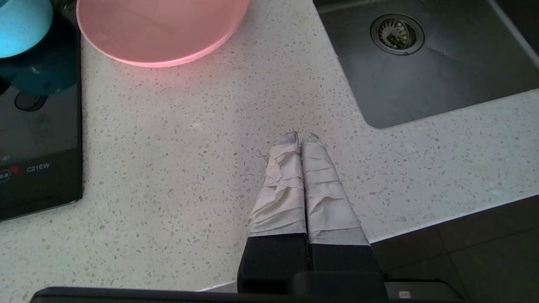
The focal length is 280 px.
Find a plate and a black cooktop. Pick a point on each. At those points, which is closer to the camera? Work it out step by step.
Plate: pixel (162, 29), depth: about 34.7 cm
Black cooktop: pixel (37, 147), depth: about 26.6 cm
Compare the depths: 26.6 < 34.7
Closer: black cooktop
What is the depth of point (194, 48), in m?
0.32
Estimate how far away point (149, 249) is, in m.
0.24
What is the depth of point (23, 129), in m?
0.27
